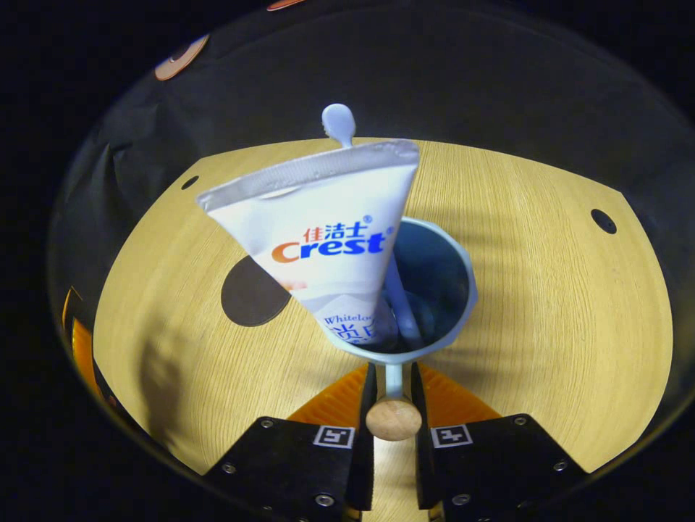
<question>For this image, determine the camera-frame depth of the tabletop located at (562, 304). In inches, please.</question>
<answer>roughly 6.2 in</answer>
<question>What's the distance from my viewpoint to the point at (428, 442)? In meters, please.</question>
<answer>roughly 0.055 m</answer>
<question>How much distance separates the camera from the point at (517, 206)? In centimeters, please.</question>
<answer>roughly 23.9 cm</answer>
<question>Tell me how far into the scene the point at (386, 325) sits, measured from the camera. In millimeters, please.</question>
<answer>roughly 112 mm</answer>
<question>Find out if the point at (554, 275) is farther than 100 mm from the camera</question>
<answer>yes</answer>
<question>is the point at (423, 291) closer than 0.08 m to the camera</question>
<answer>no</answer>
